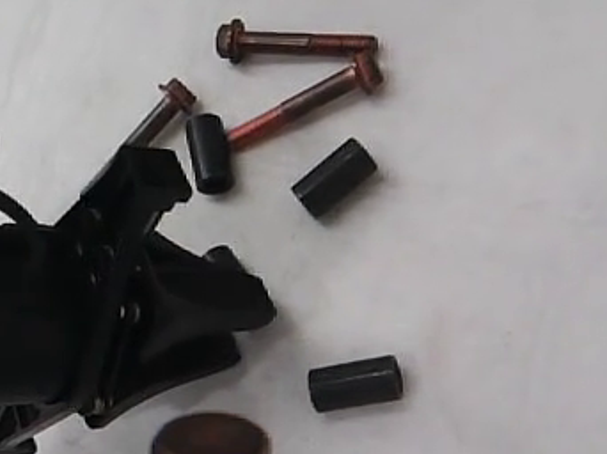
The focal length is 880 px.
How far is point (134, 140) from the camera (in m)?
0.416
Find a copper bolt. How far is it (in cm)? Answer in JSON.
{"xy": [362, 75], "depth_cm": 37.1}
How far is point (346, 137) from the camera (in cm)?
37.9
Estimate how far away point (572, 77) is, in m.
0.347
